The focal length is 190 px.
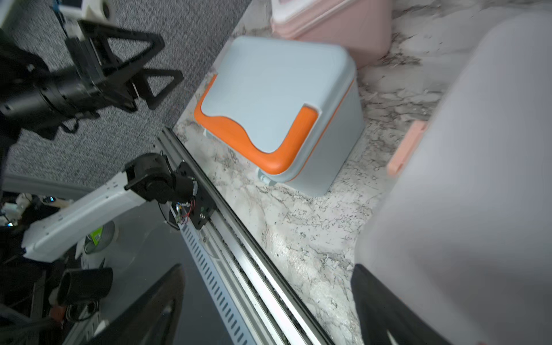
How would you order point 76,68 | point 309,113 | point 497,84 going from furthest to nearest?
point 76,68 > point 309,113 > point 497,84

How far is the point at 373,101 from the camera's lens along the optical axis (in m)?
0.33

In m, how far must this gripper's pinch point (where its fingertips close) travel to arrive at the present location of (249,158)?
0.15

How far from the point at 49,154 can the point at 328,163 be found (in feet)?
2.50

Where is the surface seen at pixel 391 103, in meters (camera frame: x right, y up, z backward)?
(0.200, 0.097, -0.315)

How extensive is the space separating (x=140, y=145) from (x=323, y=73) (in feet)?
2.27

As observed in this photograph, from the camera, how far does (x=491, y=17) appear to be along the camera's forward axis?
0.915 feet

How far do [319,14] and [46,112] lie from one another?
0.38 m

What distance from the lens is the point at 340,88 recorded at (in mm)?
212

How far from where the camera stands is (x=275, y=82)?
242 millimetres

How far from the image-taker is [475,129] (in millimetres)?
134

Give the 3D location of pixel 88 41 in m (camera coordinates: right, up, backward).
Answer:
(-0.206, 0.134, -0.220)

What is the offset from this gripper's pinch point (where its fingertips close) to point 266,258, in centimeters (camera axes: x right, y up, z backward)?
(-0.5, -11.0, -26.9)

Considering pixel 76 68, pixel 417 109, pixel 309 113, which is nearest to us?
pixel 309 113

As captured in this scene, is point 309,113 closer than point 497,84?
No

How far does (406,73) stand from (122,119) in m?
0.74

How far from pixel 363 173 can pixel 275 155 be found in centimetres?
17.2

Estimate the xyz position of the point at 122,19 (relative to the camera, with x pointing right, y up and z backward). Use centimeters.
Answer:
(-39.2, 36.9, -51.5)

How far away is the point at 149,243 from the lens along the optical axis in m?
0.55

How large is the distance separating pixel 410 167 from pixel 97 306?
0.80 metres

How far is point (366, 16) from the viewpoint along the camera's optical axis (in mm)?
271

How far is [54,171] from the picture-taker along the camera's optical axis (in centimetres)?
57.4

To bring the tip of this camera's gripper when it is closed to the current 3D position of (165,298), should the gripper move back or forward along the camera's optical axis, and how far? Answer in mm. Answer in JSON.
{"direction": "back", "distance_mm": 20}

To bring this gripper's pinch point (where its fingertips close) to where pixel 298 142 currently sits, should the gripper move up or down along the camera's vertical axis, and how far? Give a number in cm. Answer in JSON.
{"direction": "up", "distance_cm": 7.6}

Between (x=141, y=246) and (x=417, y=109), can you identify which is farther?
(x=141, y=246)

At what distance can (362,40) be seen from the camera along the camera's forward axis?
304 millimetres

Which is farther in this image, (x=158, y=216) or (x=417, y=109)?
(x=158, y=216)
